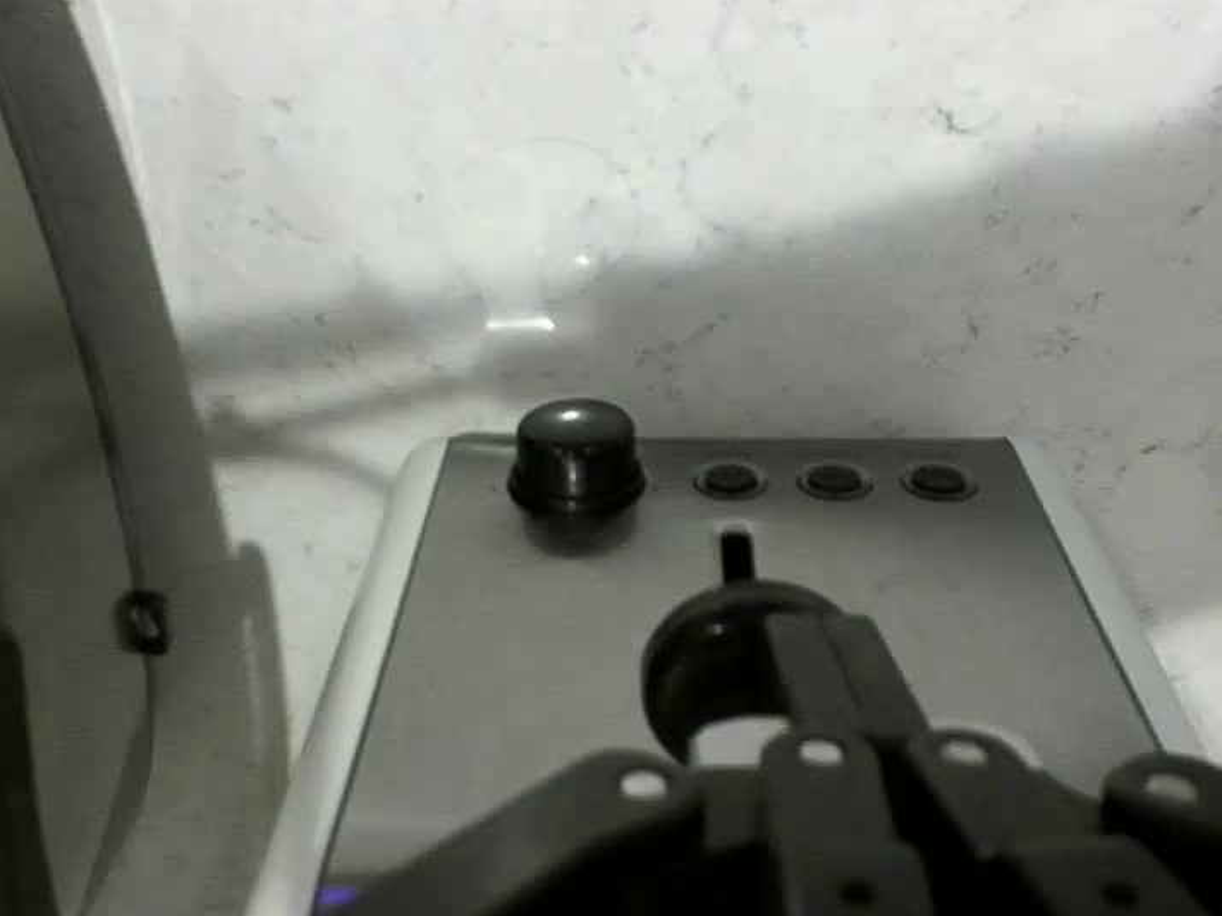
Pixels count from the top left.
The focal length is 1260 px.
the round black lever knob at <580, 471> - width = 0.026 metres
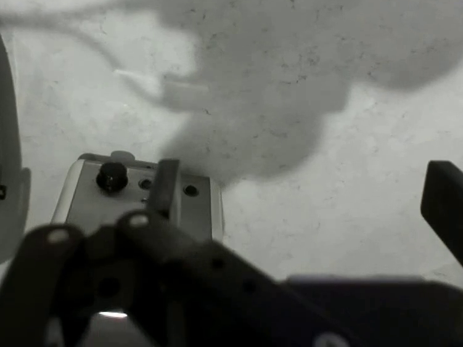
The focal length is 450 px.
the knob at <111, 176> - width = 0.028 metres
